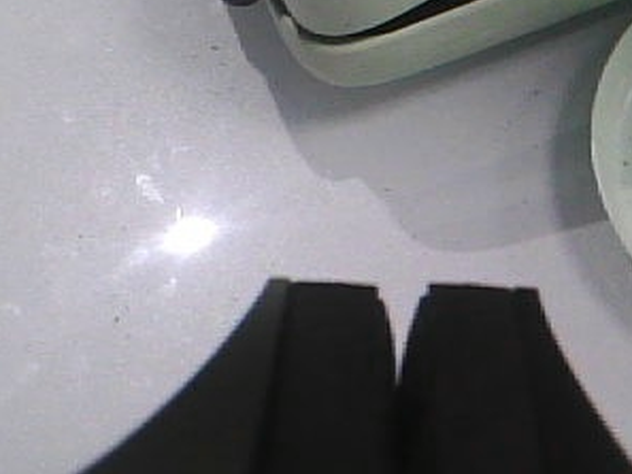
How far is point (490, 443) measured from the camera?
8.7 cm

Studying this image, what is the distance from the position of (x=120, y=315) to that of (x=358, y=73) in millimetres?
124

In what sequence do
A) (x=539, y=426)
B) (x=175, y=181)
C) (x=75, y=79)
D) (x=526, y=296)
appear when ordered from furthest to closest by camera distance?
1. (x=75, y=79)
2. (x=175, y=181)
3. (x=526, y=296)
4. (x=539, y=426)

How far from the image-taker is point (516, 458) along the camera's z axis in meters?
0.086

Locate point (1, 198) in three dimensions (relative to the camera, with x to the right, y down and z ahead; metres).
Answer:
(-0.123, -0.016, 0.425)

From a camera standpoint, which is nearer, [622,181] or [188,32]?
[622,181]

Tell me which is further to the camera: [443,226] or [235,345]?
[443,226]

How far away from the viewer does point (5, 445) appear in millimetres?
379

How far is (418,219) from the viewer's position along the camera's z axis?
393 mm

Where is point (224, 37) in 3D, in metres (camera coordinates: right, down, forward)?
(-0.040, -0.086, 0.447)

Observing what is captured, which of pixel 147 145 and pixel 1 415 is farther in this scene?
pixel 147 145

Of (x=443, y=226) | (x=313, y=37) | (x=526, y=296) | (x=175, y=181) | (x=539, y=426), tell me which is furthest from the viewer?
(x=175, y=181)

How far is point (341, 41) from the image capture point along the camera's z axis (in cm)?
36.1

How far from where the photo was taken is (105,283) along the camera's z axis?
0.401m

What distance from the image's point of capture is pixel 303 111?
1.387ft

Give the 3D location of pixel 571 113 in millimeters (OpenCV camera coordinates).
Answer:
(100, -48, 402)

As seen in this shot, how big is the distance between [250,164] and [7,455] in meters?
0.134

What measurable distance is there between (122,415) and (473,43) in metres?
0.182

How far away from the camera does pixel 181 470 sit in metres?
0.082

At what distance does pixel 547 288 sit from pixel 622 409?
49mm

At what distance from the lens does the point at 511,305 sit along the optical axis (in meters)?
0.110

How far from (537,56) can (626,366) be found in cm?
13.3

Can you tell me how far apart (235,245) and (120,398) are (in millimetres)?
67
